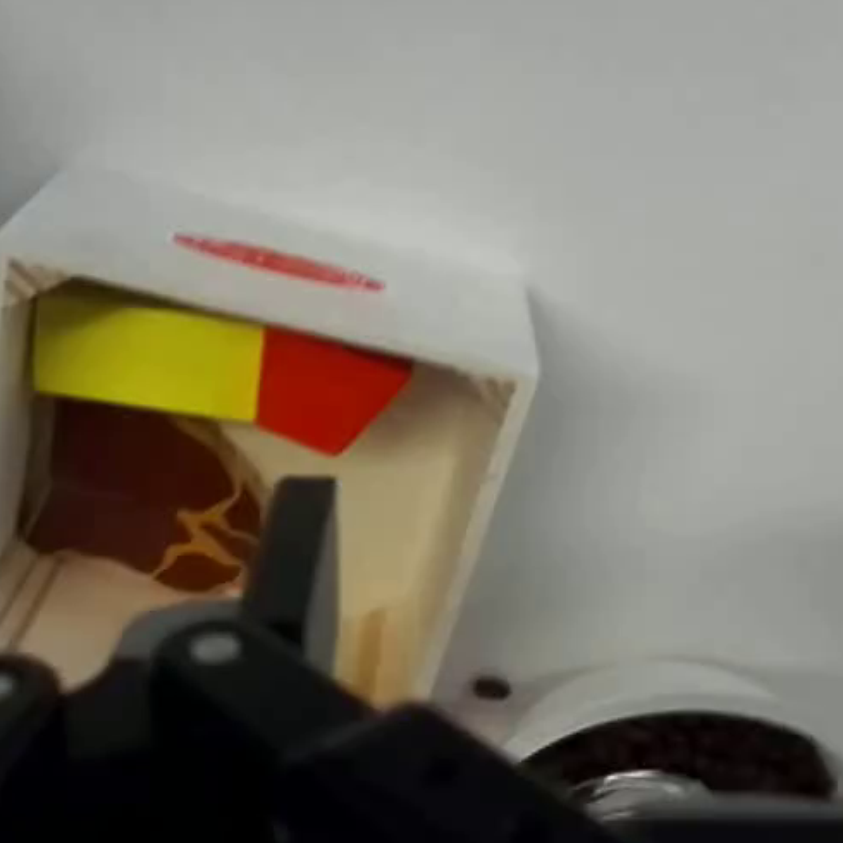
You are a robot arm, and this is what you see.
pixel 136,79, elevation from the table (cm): 0.0
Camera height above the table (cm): 33.1
